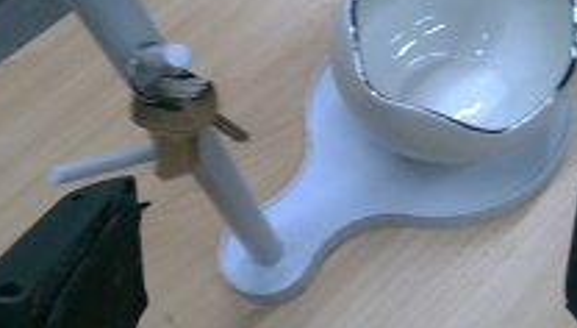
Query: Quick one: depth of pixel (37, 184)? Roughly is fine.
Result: 0.44 m or so.
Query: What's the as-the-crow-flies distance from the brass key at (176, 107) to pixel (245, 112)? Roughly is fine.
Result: About 0.22 m, straight-line.
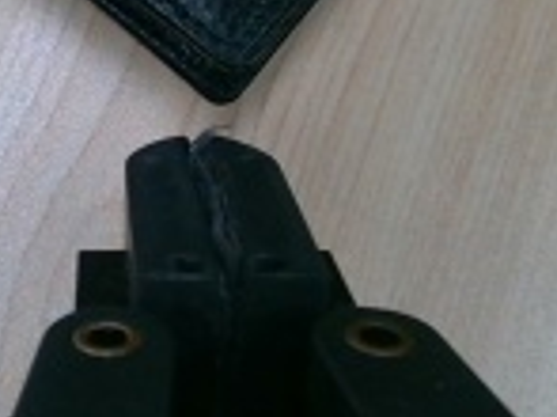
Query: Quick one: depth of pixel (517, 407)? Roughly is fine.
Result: 0.14 m or so.
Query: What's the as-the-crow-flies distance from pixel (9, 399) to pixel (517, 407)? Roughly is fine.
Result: About 0.08 m, straight-line.
